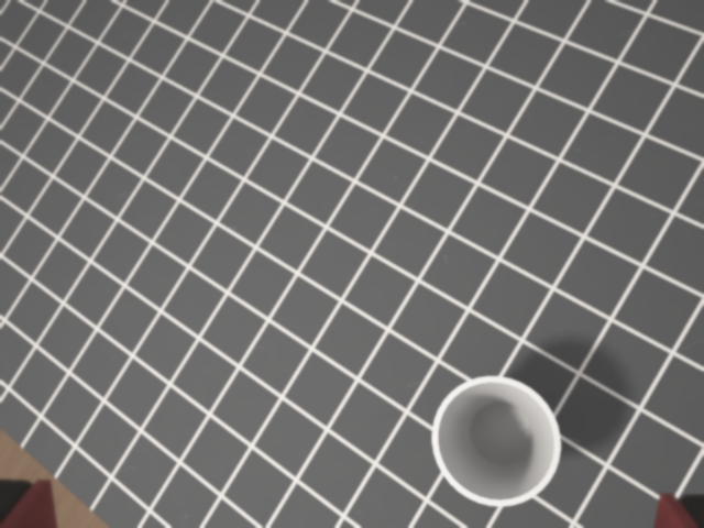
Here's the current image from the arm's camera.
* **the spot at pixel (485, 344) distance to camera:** 47.1 centimeters
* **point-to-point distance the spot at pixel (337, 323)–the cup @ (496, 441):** 15.0 centimeters
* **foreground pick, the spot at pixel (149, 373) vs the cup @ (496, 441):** the cup @ (496, 441)
